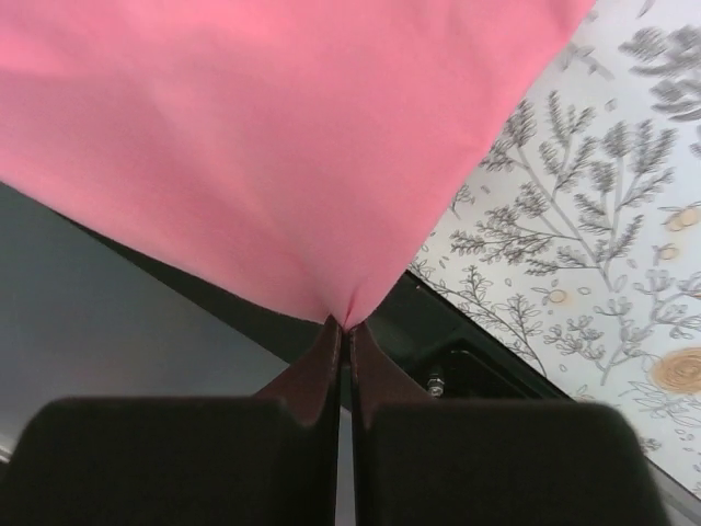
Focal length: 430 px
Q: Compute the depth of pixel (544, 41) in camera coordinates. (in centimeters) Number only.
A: 16.0
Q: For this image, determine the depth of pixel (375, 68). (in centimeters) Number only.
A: 16.2
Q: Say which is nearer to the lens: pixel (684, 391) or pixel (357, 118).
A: pixel (357, 118)
